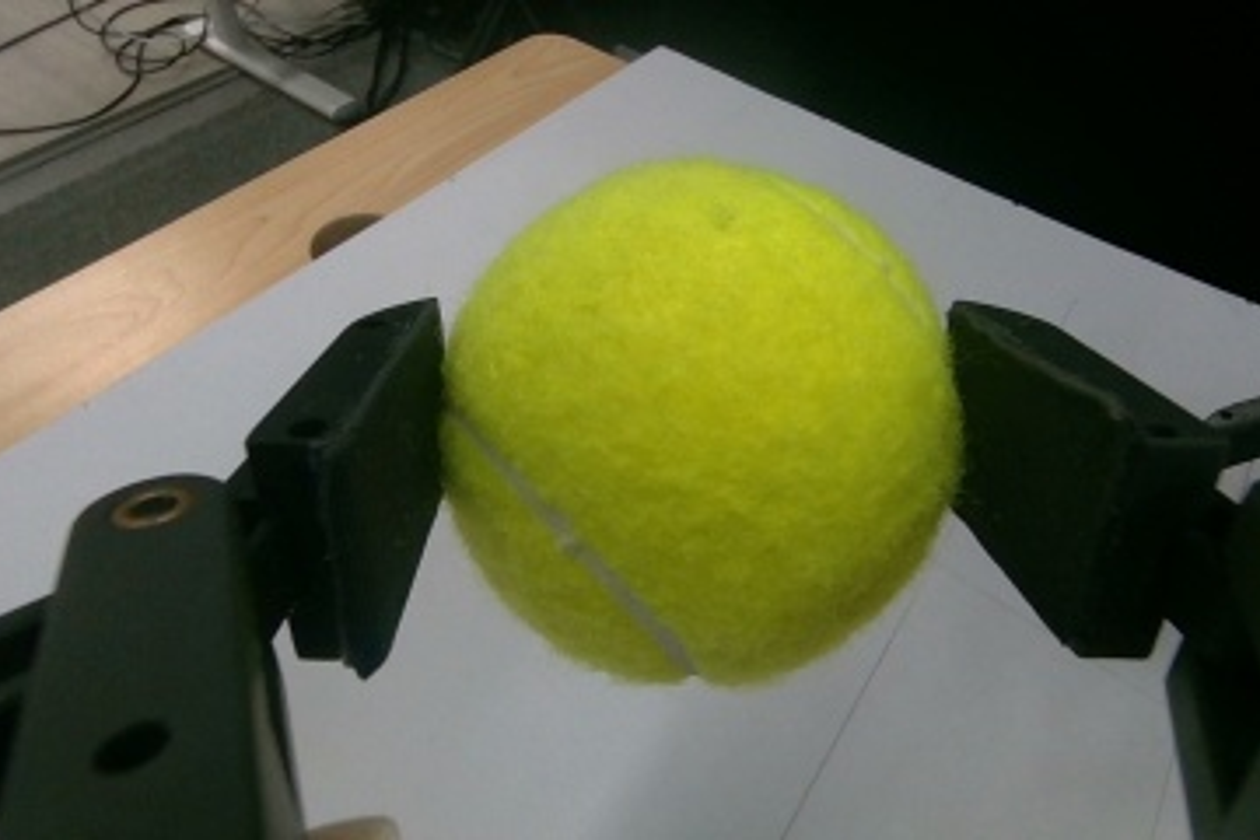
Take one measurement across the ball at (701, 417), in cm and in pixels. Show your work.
Physical size ≈ 5.3 cm
Edge pixels: (701, 159), (701, 677)
Size in pixels = 677 - 159 = 518 px
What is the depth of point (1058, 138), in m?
0.893
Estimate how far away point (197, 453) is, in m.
0.289
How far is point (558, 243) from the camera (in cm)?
7.3
